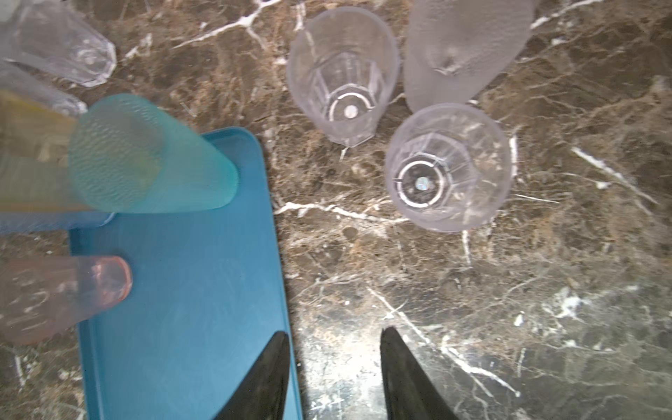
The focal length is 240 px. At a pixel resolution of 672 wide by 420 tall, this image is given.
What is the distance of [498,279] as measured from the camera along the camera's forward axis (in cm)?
23.7

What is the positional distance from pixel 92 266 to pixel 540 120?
1.604 feet

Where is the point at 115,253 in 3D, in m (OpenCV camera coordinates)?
(-0.277, 0.053, 0.295)

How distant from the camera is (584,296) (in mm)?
225

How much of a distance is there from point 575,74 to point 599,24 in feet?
0.17

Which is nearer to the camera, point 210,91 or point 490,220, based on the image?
point 490,220

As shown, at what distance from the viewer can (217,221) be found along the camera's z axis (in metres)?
0.28

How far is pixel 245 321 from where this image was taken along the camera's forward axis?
0.875 feet

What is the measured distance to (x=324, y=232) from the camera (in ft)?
0.86

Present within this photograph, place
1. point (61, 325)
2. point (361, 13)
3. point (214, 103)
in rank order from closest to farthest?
point (361, 13) < point (61, 325) < point (214, 103)

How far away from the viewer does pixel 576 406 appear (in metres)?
0.22

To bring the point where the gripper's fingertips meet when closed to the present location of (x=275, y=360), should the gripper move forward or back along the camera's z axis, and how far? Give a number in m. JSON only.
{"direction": "back", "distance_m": 0.019}

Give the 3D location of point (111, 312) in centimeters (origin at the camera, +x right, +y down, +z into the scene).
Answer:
(-28.0, 12.1, 29.3)

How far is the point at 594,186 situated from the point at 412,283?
0.19 metres

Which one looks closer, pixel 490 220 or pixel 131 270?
pixel 490 220

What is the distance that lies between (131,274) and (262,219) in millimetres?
181

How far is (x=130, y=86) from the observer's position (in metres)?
0.31

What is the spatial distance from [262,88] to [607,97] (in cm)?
35.6

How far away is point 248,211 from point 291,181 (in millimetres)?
60

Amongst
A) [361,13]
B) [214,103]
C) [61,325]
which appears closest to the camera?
[361,13]

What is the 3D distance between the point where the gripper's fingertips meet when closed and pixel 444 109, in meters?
0.16

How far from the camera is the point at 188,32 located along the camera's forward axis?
29.6 cm

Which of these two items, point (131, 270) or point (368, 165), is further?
point (131, 270)

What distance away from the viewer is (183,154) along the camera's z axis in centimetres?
17.8

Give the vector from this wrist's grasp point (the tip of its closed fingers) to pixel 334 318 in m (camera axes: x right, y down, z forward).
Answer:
(0.000, 0.063, 0.164)

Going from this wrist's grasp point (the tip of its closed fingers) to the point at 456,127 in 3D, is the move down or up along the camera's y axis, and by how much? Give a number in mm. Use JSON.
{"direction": "up", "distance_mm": 107}

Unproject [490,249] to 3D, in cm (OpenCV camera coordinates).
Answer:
(15.7, 3.9, 23.8)
